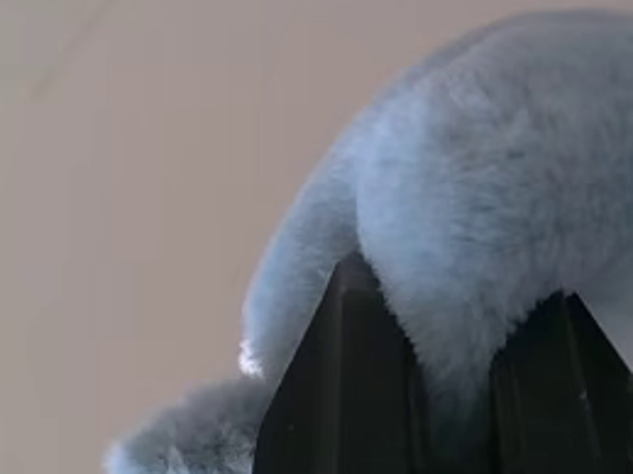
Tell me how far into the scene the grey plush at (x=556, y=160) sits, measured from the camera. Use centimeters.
roughly 10.6 centimeters
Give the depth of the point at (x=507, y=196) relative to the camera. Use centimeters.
roughly 10.5 centimeters
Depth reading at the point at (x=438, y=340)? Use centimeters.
roughly 10.0 centimeters
